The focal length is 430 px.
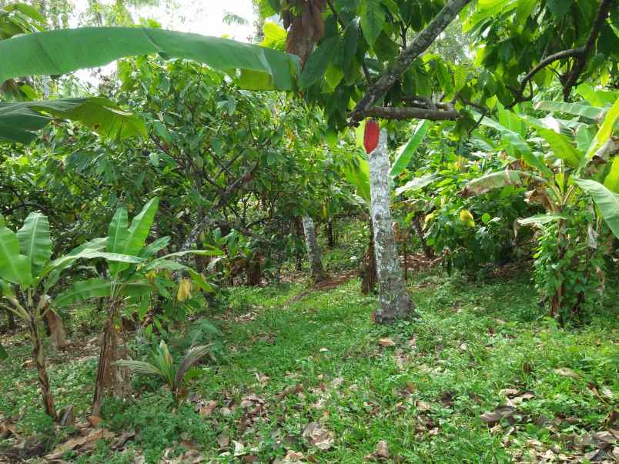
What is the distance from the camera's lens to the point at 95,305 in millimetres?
7668

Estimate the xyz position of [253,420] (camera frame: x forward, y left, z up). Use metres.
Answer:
(3.22, 0.42, -1.43)

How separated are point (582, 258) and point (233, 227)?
4.29 metres

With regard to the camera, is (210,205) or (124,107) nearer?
(124,107)

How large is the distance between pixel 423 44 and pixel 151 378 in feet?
12.7

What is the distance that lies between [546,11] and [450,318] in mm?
3359

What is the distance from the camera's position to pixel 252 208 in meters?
8.84

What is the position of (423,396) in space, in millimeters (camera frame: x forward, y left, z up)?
(3088, -823, -1194)

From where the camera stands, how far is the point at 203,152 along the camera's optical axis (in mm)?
5234

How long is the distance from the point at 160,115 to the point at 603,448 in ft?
14.4

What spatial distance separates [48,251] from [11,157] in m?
4.02

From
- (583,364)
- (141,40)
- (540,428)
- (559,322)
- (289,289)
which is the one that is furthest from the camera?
(289,289)

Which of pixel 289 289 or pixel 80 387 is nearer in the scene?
pixel 80 387

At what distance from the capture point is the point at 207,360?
448 centimetres

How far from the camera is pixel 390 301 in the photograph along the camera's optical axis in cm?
491

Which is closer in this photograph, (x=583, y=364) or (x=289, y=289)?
(x=583, y=364)

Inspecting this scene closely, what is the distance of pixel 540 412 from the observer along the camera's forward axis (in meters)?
2.66

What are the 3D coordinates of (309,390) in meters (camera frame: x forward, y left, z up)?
(3.52, 0.00, -1.31)

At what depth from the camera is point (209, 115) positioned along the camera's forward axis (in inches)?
182

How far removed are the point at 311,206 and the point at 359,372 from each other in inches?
120

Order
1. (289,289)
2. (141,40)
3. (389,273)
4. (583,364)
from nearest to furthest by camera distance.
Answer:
(141,40) → (583,364) → (389,273) → (289,289)

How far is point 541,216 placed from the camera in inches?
155

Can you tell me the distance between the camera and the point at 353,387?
11.3 feet
